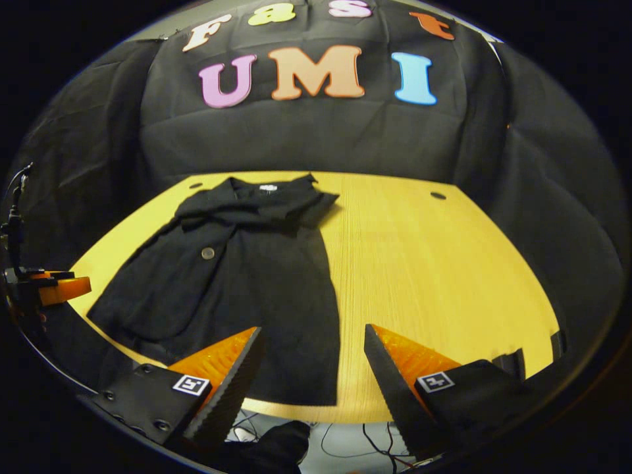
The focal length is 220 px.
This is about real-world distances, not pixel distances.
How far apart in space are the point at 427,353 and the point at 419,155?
820 mm

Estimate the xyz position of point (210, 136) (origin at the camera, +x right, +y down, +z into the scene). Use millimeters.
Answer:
(-439, -501, 759)

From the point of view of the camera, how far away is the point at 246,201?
38.5cm

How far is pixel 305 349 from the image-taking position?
0.639 feet

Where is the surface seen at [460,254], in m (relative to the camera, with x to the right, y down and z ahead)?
(0.269, 0.029, 0.339)

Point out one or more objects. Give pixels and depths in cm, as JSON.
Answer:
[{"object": "black garment", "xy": [247, 276], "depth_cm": 27.9}]

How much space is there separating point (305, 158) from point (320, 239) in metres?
0.556

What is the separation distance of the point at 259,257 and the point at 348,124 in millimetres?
661

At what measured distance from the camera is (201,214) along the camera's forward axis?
1.227ft

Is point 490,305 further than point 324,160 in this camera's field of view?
No

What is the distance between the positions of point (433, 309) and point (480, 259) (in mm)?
204

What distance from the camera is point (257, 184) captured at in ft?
2.072

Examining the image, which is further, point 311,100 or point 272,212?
point 311,100

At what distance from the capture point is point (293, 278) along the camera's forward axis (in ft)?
0.925

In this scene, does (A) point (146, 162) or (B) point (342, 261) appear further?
(A) point (146, 162)

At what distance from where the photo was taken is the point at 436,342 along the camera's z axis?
0.192 m

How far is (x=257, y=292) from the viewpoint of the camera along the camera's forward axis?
0.257 meters

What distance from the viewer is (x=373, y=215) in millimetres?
449
